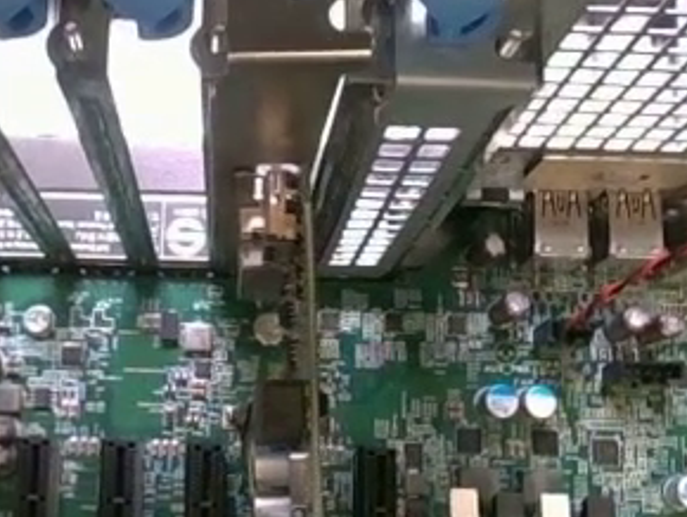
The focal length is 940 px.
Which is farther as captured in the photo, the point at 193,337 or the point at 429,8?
the point at 193,337

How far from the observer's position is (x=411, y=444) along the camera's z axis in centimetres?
23.0

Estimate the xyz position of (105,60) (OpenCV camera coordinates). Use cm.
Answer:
(-3.4, -2.8, 13.3)

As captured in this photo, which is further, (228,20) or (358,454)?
(358,454)

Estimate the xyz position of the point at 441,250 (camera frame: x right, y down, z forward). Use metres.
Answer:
(0.024, -0.002, 0.243)

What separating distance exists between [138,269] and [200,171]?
6.4cm

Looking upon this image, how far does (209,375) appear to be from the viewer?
0.749 ft

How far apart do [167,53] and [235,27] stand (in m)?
0.01

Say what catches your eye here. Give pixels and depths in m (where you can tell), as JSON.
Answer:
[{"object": "large green motherboard", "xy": [676, 387], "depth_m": 0.242}, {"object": "gpu", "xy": [280, 461]}]

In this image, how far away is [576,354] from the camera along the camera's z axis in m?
0.24

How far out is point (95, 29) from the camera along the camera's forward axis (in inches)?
5.16

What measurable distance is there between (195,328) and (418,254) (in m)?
0.06

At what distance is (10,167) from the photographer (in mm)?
166

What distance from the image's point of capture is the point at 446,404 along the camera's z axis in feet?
0.77

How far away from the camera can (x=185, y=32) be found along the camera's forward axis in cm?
13.1

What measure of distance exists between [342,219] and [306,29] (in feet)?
0.20

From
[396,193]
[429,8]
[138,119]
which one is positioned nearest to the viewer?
[429,8]

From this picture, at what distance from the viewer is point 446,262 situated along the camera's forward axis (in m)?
0.24
